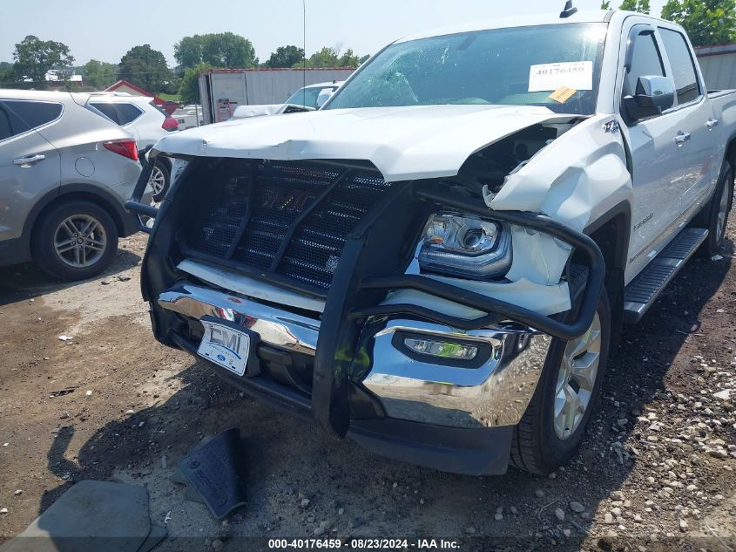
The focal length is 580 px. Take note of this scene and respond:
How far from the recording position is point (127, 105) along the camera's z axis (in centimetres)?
895

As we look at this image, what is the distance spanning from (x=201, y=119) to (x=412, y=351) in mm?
26596

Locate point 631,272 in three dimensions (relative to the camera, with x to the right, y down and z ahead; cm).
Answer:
(149, -2, 330)

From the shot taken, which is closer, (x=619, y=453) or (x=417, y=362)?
(x=417, y=362)

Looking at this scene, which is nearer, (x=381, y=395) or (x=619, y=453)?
(x=381, y=395)

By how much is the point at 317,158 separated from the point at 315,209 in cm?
41

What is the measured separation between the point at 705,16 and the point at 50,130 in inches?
1248

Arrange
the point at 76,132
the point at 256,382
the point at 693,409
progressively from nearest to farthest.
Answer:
the point at 256,382, the point at 693,409, the point at 76,132

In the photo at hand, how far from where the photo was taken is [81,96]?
6332mm

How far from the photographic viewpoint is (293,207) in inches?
102

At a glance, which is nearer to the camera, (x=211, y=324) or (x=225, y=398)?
(x=211, y=324)

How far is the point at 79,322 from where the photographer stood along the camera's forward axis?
4.64 meters

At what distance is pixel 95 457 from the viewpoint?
2.89 metres

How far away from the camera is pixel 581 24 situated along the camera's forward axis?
130 inches

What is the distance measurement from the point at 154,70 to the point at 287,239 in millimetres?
84387

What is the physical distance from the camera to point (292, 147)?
2.17 m

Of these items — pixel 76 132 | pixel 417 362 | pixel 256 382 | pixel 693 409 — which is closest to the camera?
pixel 417 362

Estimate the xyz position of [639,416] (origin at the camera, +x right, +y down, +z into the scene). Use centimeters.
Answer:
(138, 71, 297)

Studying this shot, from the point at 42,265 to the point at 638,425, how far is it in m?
5.13

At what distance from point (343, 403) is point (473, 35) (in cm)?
260

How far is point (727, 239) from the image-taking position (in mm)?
6086

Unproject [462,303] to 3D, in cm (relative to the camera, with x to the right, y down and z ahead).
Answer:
(31, 9, 191)

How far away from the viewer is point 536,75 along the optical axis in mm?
3102
